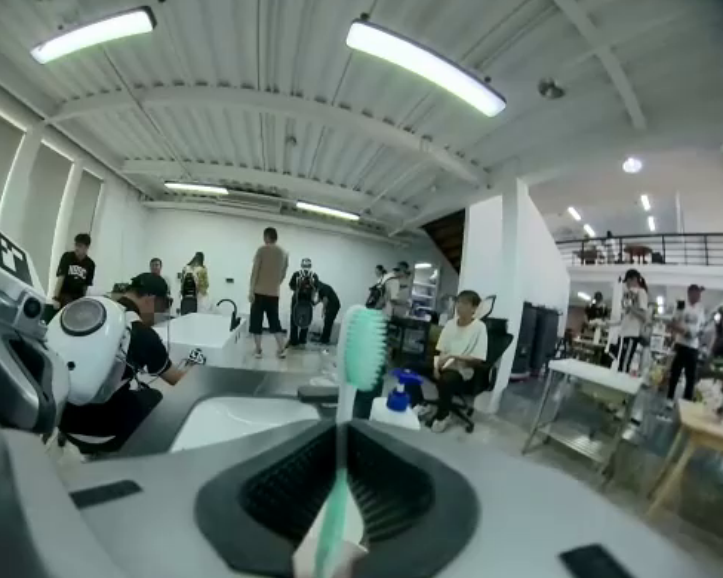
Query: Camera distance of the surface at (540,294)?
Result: 105.5 inches
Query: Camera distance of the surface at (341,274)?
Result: 186.2 inches
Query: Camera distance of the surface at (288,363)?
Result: 117.5 inches
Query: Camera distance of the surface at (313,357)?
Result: 136.8 inches
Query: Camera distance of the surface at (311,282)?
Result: 154.8 inches
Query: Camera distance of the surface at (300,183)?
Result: 133.2 inches
